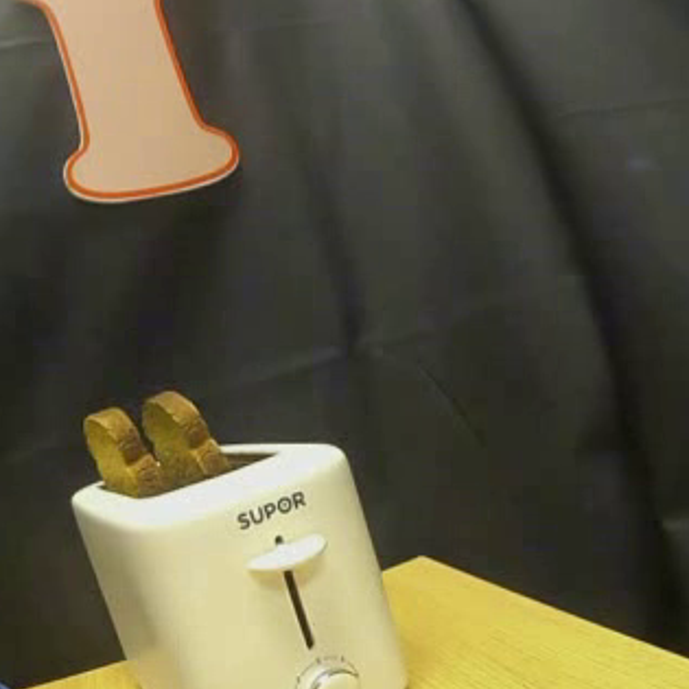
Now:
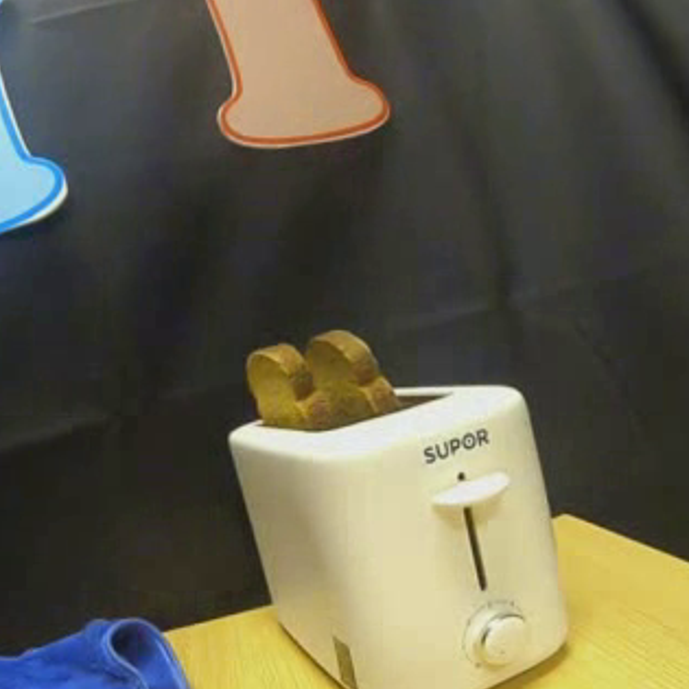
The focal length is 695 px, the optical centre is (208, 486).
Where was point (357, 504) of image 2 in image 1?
[180, 569]
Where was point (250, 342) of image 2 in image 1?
[88, 404]
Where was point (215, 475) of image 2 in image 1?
[61, 536]
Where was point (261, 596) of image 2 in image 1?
[114, 651]
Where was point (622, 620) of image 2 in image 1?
[465, 664]
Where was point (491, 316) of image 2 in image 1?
[339, 362]
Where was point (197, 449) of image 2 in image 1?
[45, 510]
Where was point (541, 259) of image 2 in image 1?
[388, 302]
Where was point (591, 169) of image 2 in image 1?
[440, 211]
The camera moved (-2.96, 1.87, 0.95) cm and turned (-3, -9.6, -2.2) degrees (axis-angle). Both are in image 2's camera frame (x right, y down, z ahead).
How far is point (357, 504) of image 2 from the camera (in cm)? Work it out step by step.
Match in image 1: (180, 569)
Lens distortion: too large to triangulate
Estimated depth ≈ 29.8 cm
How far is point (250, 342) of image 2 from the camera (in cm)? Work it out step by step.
Match in image 1: (88, 404)
Lens distortion: too large to triangulate
Estimated depth ≈ 53.5 cm
